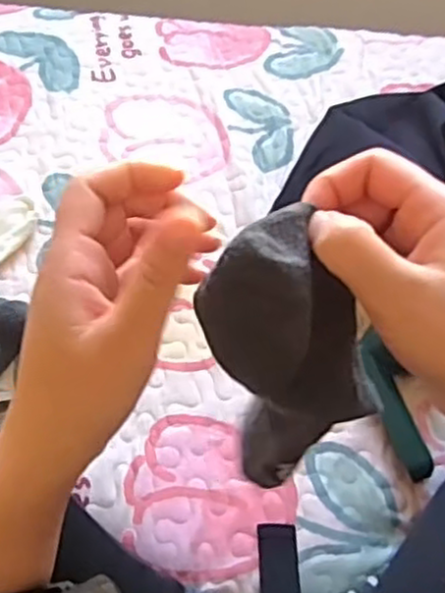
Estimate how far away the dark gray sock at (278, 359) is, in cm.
36.0
